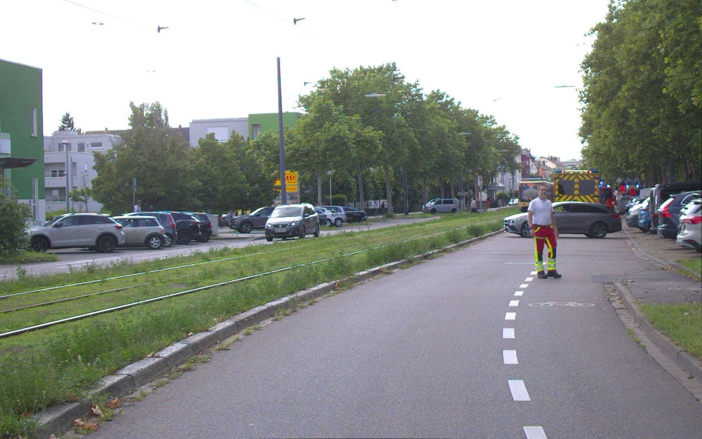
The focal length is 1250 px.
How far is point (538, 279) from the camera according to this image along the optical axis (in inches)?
914

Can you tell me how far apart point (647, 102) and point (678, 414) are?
40.7 m

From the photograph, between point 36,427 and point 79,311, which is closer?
point 36,427

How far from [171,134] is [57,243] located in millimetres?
27883

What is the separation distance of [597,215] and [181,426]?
42.4 metres

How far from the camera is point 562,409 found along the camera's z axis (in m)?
8.85

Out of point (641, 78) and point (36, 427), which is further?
point (641, 78)

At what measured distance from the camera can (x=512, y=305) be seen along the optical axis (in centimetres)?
1729

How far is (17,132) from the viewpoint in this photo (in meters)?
65.4

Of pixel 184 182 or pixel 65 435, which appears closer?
pixel 65 435

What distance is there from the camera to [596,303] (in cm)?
1758

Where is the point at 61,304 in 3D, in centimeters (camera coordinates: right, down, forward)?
(-443, 138, 1934)

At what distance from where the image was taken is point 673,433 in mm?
7945

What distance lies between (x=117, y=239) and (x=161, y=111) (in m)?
31.4

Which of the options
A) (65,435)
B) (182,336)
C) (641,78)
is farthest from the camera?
(641,78)

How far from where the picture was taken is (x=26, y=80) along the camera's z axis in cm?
6650

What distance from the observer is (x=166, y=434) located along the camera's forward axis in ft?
26.4

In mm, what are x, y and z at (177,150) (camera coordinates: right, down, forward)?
(-10746, -3991, 78451)

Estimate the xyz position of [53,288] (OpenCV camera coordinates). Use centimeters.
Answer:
(-552, 135, 2340)

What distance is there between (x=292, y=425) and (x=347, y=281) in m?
12.3

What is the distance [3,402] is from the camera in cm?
819

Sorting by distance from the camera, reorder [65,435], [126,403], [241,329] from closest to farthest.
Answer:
1. [65,435]
2. [126,403]
3. [241,329]

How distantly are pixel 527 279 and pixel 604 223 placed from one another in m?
26.9
